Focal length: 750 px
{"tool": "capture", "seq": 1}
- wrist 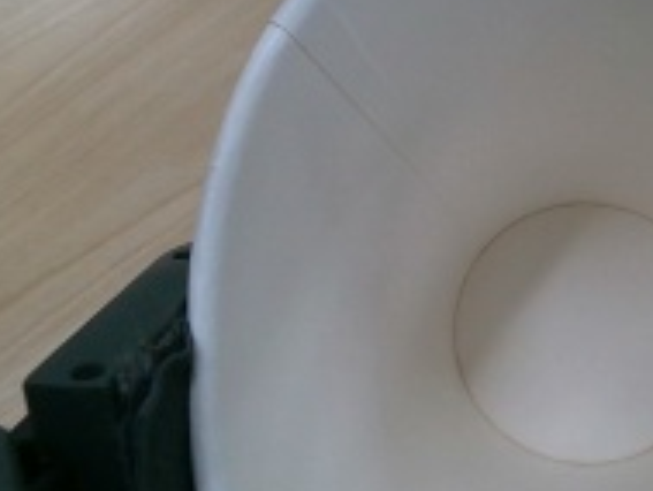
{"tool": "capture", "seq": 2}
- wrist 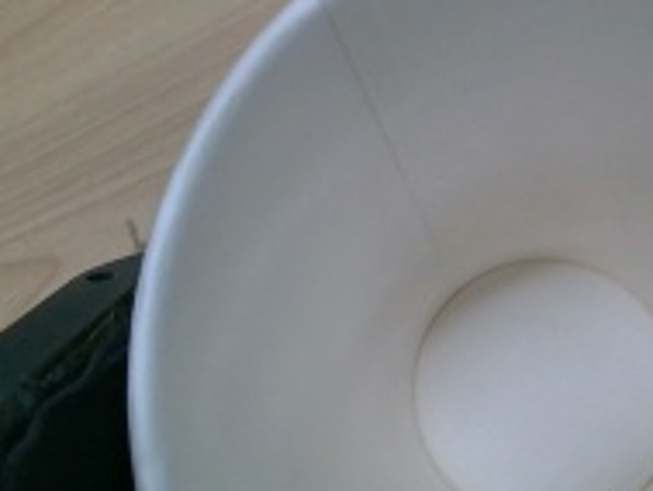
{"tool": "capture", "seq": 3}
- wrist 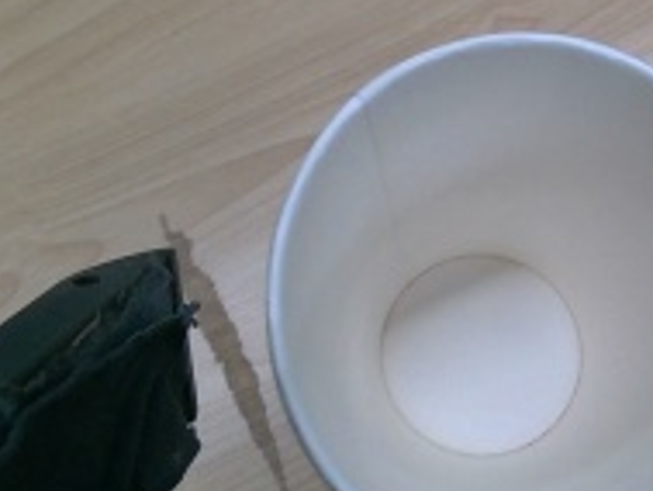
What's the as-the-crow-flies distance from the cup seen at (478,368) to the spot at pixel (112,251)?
about 4.5 inches
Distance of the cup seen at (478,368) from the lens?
about 8.6 inches
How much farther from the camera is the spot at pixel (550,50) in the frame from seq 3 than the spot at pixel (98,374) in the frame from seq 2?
2.2 inches
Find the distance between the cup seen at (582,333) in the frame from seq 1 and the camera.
about 5.4 inches
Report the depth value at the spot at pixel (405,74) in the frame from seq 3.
about 5.0 inches
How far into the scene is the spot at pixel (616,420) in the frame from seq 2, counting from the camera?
about 5.2 inches
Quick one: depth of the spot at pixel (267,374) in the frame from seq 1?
about 3.4 inches
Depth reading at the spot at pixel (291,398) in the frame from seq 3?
about 4.5 inches
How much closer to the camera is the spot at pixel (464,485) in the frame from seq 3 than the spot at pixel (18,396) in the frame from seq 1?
1.7 inches
